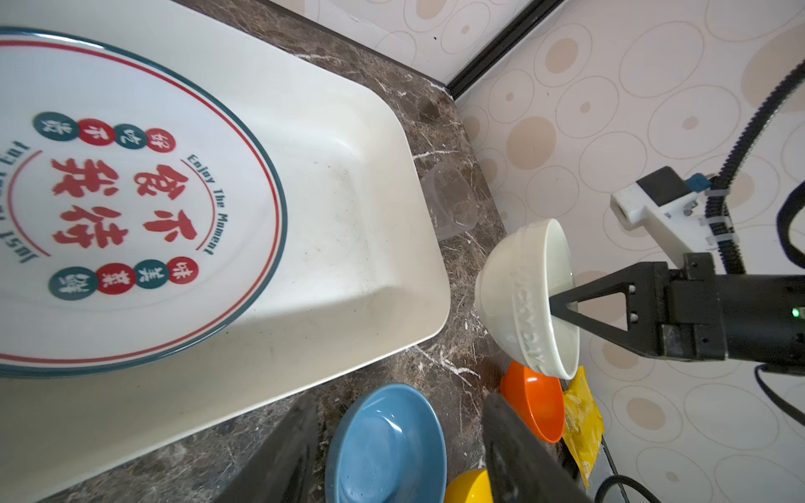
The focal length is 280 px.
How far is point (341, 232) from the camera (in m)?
0.317
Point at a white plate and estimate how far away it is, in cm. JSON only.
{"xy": [353, 299], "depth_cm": 29.9}
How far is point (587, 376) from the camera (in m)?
0.610
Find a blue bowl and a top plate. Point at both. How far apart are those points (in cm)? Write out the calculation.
Blue bowl: pixel (387, 456), depth ≈ 26.2 cm
Top plate: pixel (144, 201), depth ≈ 19.2 cm
Gap in the image plane ≈ 26.6 cm
Depth gap = 26.2 - 19.2 = 7.0 cm
Straight-line distance = sqrt(gap in the image plane^2 + depth gap^2) = sqrt(26.6^2 + 7.0^2) = 27.5 cm
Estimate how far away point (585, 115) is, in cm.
55.1
